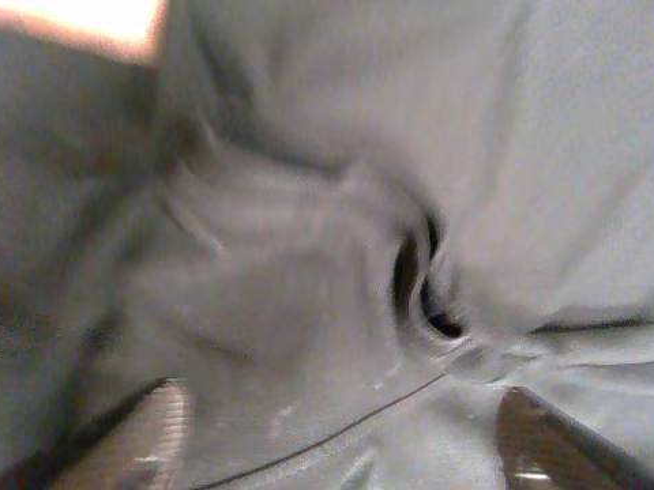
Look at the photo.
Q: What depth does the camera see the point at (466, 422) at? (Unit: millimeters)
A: 229 millimeters
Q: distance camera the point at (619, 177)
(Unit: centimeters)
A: 21.6 centimeters
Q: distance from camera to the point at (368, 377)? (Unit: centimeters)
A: 20.8 centimeters
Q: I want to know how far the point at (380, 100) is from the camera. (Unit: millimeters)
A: 178 millimeters
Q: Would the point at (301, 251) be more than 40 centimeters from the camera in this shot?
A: no
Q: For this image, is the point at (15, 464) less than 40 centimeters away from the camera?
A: yes
